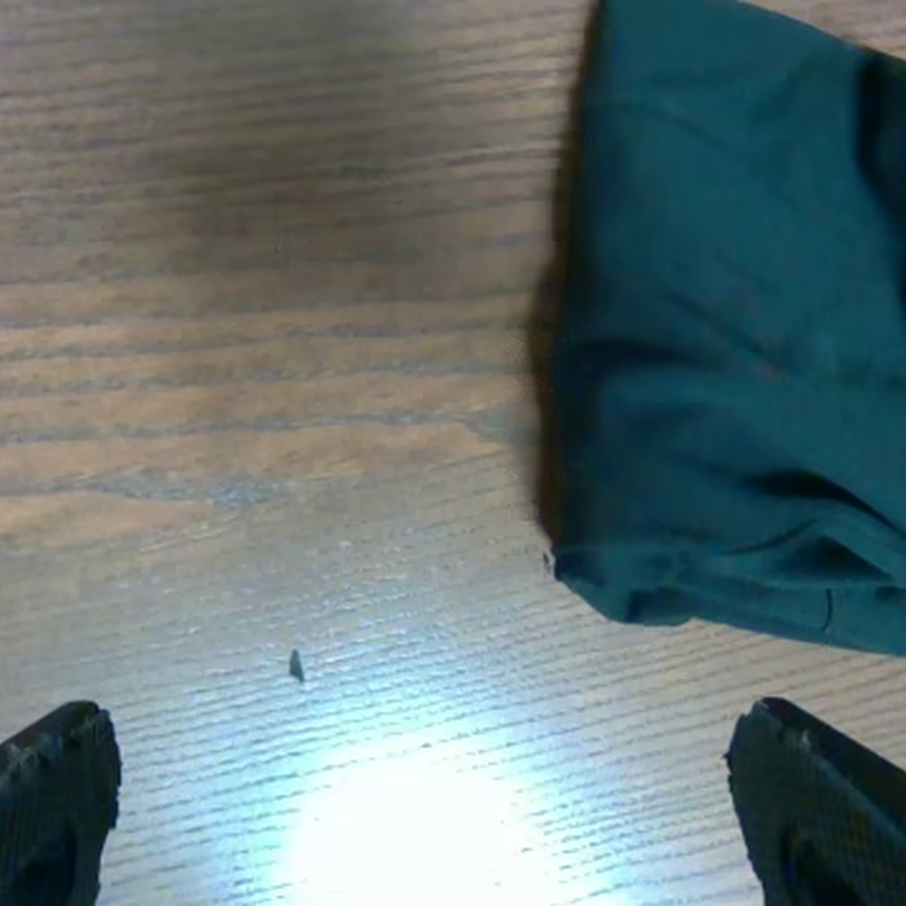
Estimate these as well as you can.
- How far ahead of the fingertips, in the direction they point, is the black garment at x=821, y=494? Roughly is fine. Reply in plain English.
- Looking down the gripper's axis, the fingertips are behind the black garment at x=821, y=494 by 5 inches.
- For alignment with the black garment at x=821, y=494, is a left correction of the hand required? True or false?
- false
